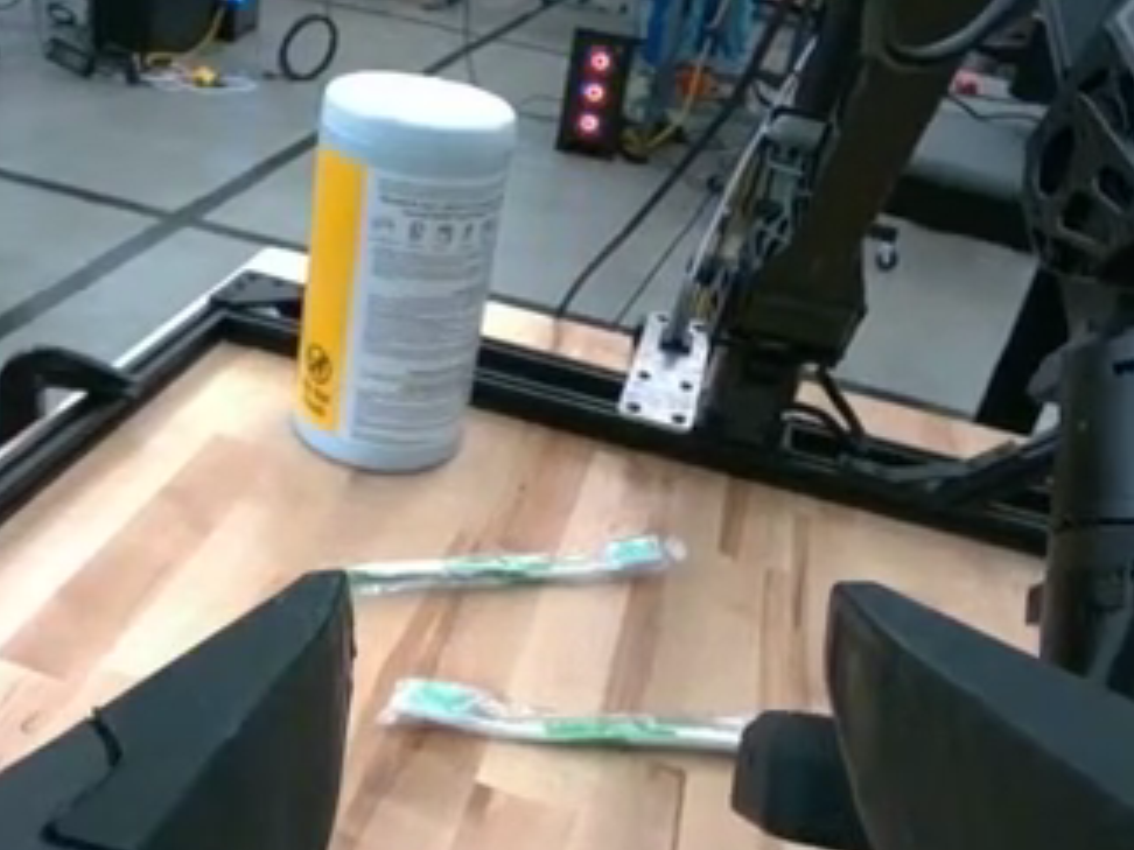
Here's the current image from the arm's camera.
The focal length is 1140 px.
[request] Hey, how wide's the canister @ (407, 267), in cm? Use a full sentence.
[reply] Measured across, the canister @ (407, 267) comes to 10.5 cm.
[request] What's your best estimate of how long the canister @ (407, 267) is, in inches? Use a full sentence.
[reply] In real life, the canister @ (407, 267) is about 8.8 in long.
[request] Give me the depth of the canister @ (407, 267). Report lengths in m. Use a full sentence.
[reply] Looking through the camera, the canister @ (407, 267) is about 0.617 m away.
